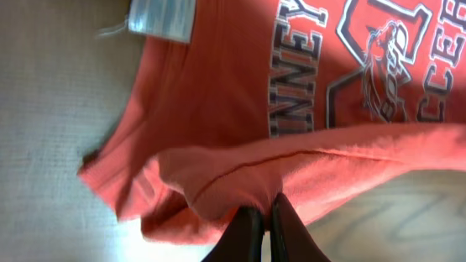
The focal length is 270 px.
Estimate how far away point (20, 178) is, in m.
0.154
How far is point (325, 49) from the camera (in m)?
0.226
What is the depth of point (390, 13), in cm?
24.9
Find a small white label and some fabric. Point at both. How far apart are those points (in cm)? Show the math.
Small white label: at (163, 4), depth ≈ 16.4 cm
Fabric: at (376, 49), depth ≈ 25.1 cm
Offset across the image ≈ 16.4 cm
Depth offset = 25.1 − 16.4 = 8.7 cm
Straight-line distance = √(offset across the image² + depth offset²) = √(16.4² + 8.7²) = 18.6 cm
